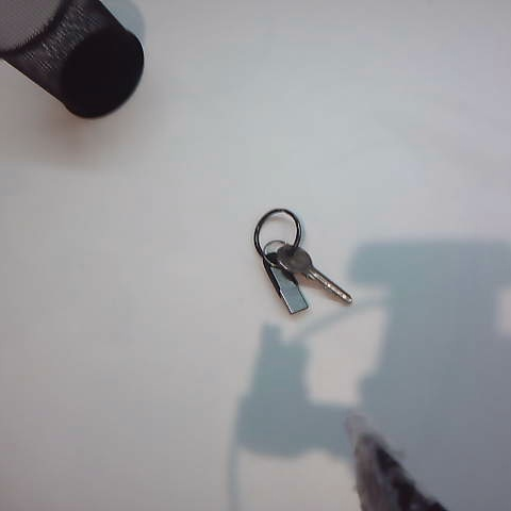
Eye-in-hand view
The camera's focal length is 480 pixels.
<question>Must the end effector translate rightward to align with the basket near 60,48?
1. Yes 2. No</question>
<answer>2</answer>
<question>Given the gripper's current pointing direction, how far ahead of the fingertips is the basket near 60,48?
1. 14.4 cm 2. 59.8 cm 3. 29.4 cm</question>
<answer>3</answer>
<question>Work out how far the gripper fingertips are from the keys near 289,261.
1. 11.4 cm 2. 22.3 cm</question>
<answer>2</answer>
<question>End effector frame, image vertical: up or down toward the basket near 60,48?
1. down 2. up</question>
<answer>2</answer>
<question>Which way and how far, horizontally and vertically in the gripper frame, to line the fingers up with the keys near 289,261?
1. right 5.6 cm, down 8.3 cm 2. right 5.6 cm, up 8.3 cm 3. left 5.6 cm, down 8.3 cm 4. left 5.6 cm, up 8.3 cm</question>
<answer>1</answer>
